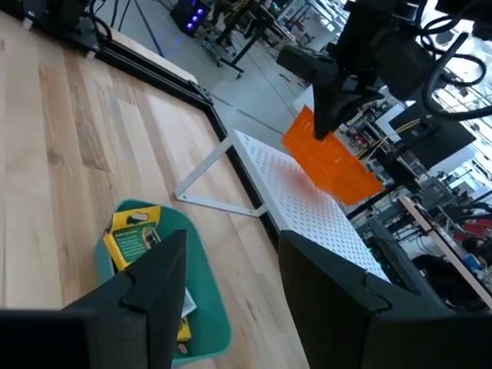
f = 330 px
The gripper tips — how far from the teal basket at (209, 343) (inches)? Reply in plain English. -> Straight-line range from the fingertips to the teal basket at (209, 343): 9.5 in.
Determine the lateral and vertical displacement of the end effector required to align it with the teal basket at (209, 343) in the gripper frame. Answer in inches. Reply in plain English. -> The alignment correction needed for the teal basket at (209, 343) in the gripper's frame is 0.2 in left and 7.6 in down.
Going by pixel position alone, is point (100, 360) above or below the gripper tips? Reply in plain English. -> Point (100, 360) appears below the gripper tips in the photo.
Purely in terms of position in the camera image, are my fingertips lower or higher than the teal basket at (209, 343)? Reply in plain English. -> The fingertips are higher in the camera image.
